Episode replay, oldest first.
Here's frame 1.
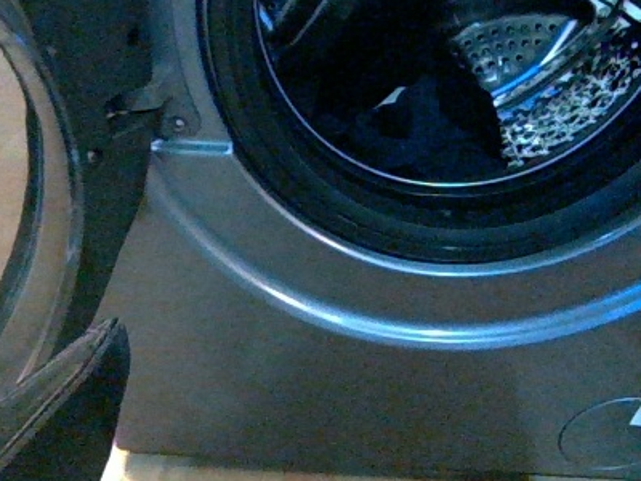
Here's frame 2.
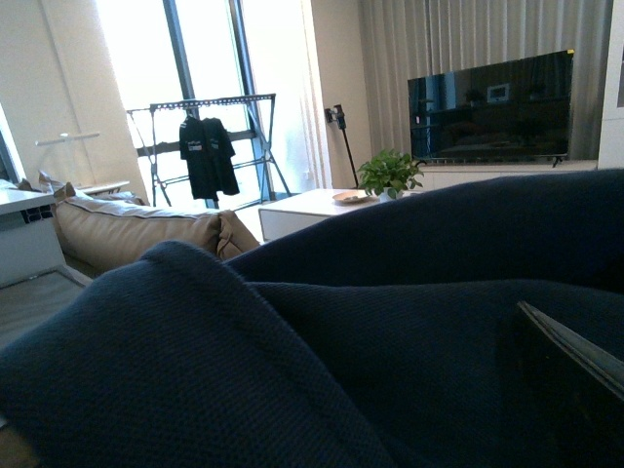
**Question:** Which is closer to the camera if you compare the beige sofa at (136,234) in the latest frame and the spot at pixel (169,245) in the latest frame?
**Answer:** the spot at pixel (169,245) in the latest frame

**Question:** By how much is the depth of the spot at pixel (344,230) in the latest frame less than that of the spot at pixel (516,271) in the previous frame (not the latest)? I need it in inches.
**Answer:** 15.3 inches

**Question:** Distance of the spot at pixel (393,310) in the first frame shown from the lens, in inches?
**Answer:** 20.7 inches

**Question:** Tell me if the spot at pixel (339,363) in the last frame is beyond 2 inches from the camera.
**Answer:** yes

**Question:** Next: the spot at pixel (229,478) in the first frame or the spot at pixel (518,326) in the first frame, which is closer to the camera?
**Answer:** the spot at pixel (518,326) in the first frame

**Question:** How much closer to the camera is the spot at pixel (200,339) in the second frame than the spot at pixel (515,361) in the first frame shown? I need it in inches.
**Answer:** 19.8 inches

